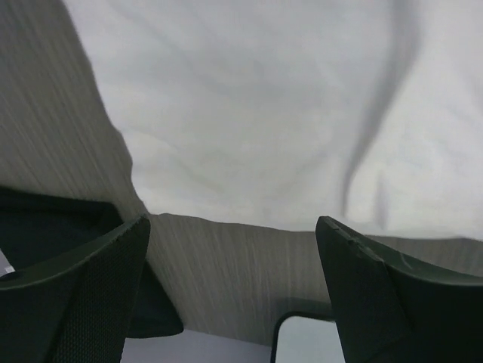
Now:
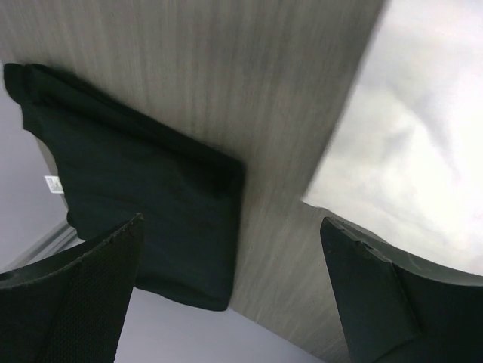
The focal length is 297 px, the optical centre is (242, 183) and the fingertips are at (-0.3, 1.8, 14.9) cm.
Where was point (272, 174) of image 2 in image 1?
[129, 203]
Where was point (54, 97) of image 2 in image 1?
out of view
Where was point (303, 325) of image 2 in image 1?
[236, 318]
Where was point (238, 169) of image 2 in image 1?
[107, 207]
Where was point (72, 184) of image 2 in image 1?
[19, 263]
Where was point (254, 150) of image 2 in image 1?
[110, 192]
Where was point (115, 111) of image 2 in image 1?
[23, 199]
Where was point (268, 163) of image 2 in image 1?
[122, 197]
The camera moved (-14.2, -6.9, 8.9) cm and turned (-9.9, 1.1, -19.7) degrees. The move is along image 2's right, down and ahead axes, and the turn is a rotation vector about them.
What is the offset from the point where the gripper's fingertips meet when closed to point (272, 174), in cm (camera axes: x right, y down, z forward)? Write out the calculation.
Match in image 1: (129, 203)
Lens distortion: small
Corrected for the turn = (129, 203) rotated by (9.9, -1.1, 19.7) degrees = (130, 111)
Parallax in x = 130 - 272 = -142 px
Pixels from centre = 130 - 242 = -112 px
Depth = (focal length · move right - pixels from centre · move ahead) / parallax = (297 · (-14.2) - (-112) · 8.9) / (-142) = (-4217.4 - (-996.8)) / (-142) = -3220.6 / (-142) = 22.7 cm
Right of the camera = (x - centre x) · depth / focal length = (272 - 242) · 22.7 / 297 = 2.3 cm
Down from the camera = (y - centre y) · depth / focal length = (174 - 183) · 22.7 / 297 = -0.7 cm
Offset = (right, down, depth) - fingertips = (2.3, -0.7, 22.7) - (-0.3, 1.8, 14.9) = (2.6, -2.5, 7.8) cm
Between the fingers? no
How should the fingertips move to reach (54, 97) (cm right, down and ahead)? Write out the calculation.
Match in image 1: out of view, so can't triangulate
Estimated depth ≈ 25.6 cm
Right of the camera ≈ -16.4 cm
Down from the camera ≈ -7.4 cm
Offset = (right, down, depth) - fingertips = (-16.4, -7.4, 25.6) - (-0.3, 1.8, 14.9) = (-16.1, -9.2, 10.7) cm
Between the fingers? no
